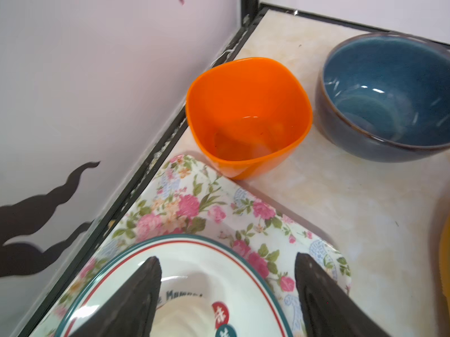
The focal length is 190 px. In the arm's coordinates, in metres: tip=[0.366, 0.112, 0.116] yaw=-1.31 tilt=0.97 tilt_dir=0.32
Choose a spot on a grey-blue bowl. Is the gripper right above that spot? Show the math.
Grey-blue bowl: pixel (402, 98)
Where the gripper would land: (233, 269)
Error right in the image ≈ 0.207 m
Error up in the image ≈ 0.166 m
Image right, in the arm's axes = (cos(yaw), sin(yaw)) = (cos(-1.31), sin(-1.31)) = (0.258, -0.966)
Image up, in the arm's axes = (-sin(yaw), cos(yaw)) = (0.966, 0.258)
Move = error right × image right + error up × image up = 0.207 × (0.258, -0.966) + 0.166 × (0.966, 0.258) = (0.214, -0.157) m
Goal = tip + move = (0.366, 0.112) + (0.214, -0.157) = (0.580, -0.045) m
Length of the move = √(0.214² + (-0.157)²) = 0.265 m
Lined up (within 0.02 m)? 0.265 ≥ 0.02, so no
